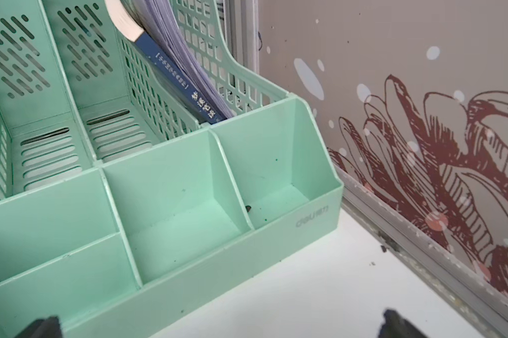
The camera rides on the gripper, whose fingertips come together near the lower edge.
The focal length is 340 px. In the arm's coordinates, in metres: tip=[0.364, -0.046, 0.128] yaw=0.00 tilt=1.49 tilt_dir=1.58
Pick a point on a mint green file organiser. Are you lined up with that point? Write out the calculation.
Mint green file organiser: pixel (46, 210)
Where the gripper would land if lowered straight down: below the picture
Offset right in the picture ≈ -0.112 m
Offset up in the picture ≈ 0.106 m
Picture right, in the arm's axes = (cos(yaw), sin(yaw)) = (cos(0.00), sin(0.00)) = (1.000, 0.000)
Picture up, in the arm's axes = (-sin(yaw), cos(yaw)) = (0.000, 1.000)
Move = offset right × picture right + offset up × picture up = -0.112 × (1.000, 0.000) + 0.106 × (0.000, 1.000) = (-0.112, 0.106) m
Target = tip + move = (0.364, -0.046) + (-0.112, 0.106) = (0.252, 0.060) m
Distance to move = √((-0.112)² + 0.106²) = 0.154 m
Lined up (within 0.02 m)? 0.154 ≥ 0.02, so no
